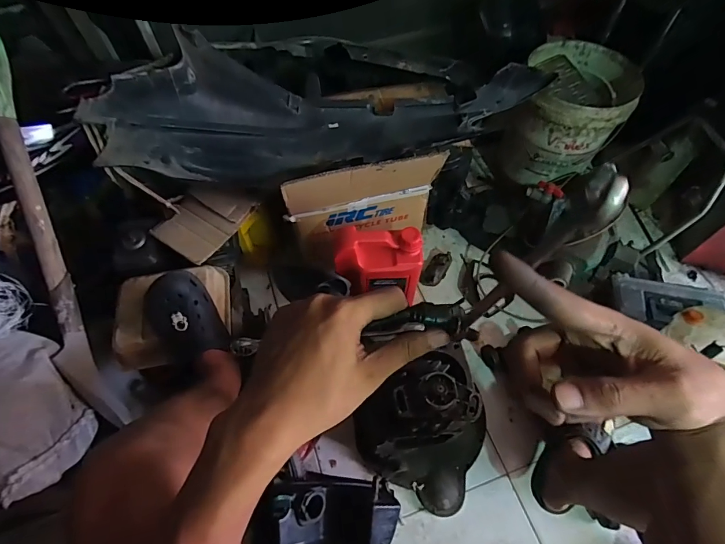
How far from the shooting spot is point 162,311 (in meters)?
0.70

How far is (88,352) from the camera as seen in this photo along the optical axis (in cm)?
77.8

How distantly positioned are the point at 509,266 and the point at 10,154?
2.925 ft

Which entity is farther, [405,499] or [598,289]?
[598,289]

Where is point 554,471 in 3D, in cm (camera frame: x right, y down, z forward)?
(36.3, 37.7, 74.9)

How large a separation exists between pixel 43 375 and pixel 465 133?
3.275 ft

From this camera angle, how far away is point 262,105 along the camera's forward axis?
0.87 meters

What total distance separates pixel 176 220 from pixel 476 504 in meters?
0.94

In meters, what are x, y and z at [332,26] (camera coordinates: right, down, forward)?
(-0.094, -0.760, 1.223)

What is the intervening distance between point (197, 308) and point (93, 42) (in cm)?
75.2

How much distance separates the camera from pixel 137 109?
2.405 feet

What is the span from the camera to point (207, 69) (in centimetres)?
80.8

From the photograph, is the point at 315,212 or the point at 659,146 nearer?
the point at 315,212

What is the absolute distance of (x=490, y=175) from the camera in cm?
142.1

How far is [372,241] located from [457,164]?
23.22 inches

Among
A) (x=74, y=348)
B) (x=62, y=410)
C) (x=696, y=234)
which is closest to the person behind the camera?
(x=62, y=410)

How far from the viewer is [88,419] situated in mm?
727

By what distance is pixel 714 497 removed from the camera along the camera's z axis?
0.25 m

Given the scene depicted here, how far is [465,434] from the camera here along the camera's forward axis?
923mm

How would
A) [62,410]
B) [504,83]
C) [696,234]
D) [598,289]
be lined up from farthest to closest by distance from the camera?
[696,234] → [598,289] → [504,83] → [62,410]

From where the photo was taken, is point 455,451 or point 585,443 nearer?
point 585,443

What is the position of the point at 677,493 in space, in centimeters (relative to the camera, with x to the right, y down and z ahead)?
(21.1, 14.8, 26.5)

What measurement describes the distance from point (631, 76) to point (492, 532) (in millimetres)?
1284
